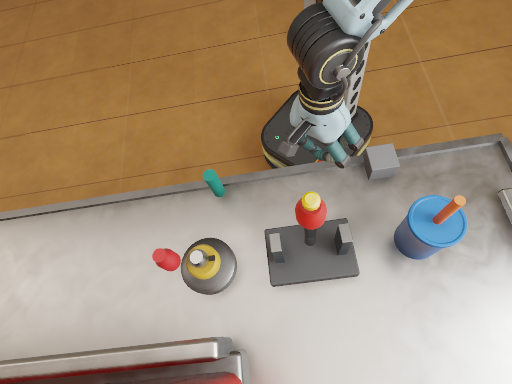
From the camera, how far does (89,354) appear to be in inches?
20.44

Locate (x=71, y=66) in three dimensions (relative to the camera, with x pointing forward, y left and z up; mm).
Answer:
(2282, 1316, 895)

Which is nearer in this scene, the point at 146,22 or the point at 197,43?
the point at 197,43

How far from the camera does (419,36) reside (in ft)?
6.33

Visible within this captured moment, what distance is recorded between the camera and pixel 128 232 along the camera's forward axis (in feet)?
2.54

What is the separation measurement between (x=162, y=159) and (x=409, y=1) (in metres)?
1.68

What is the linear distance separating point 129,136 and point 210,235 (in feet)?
4.75

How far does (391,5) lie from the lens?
2064mm

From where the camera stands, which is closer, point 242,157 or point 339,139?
point 339,139

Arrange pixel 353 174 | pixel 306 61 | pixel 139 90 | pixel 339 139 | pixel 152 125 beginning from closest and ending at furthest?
1. pixel 306 61
2. pixel 339 139
3. pixel 353 174
4. pixel 152 125
5. pixel 139 90

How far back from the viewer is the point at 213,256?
637 millimetres

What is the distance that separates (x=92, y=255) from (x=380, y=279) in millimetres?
653

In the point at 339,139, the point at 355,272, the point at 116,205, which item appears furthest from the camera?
the point at 116,205

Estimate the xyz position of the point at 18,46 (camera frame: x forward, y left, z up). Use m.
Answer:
(2.465, 1.829, 1.121)

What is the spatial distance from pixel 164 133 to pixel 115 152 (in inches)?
12.35

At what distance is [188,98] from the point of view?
2.00m

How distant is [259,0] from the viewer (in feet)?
7.45

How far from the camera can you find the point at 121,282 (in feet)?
2.38

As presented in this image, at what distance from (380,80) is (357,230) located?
1444 mm

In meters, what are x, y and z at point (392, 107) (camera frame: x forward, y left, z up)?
(1.758, -0.750, 0.464)

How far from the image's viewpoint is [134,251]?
2.467 ft

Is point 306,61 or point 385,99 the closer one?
point 306,61

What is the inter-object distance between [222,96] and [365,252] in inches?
60.62
